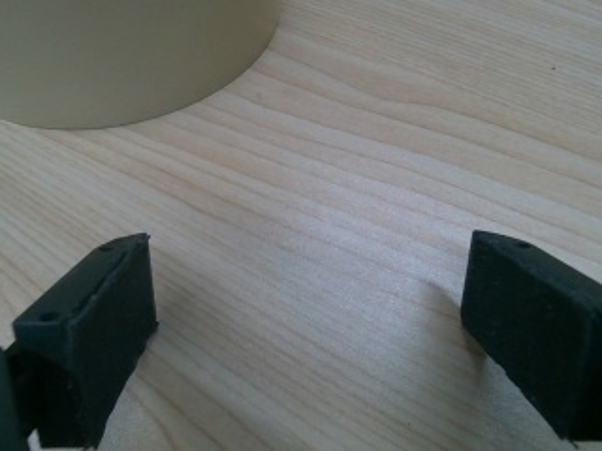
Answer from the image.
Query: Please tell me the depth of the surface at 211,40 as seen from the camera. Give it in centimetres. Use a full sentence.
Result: The depth at the surface at 211,40 is 12.0 centimetres.
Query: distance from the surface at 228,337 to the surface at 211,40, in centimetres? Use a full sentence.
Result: The distance of the surface at 228,337 from the surface at 211,40 is about 8.6 centimetres.
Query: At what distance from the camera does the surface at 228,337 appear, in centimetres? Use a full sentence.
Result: The surface at 228,337 is at a depth of 9.8 centimetres.
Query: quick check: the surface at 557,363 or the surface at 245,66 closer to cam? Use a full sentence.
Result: The nearer to the camera, of the surface at 557,363 and the surface at 245,66, is the surface at 557,363.
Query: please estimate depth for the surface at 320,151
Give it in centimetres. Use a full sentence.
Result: The camera is separated from the surface at 320,151 by 12.8 centimetres.
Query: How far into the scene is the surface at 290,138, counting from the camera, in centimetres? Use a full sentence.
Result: Seen from the camera, the surface at 290,138 lies at a depth of 12.9 centimetres.
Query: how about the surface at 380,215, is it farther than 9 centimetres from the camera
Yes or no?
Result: Yes.
